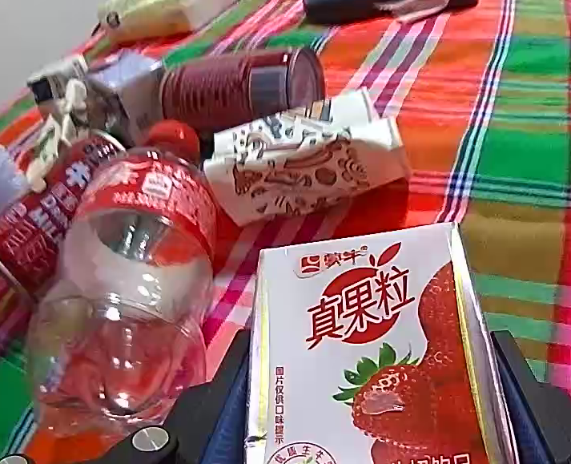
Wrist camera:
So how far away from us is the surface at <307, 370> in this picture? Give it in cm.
It's 9.9 cm away.

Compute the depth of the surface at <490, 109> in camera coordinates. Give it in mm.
About 246 mm from the camera.

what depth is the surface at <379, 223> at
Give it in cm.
It's about 20.6 cm away.

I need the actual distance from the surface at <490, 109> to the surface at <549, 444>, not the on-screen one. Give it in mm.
The distance is about 216 mm.

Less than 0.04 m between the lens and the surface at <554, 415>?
nope

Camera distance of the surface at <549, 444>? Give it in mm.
Looks like 69 mm.

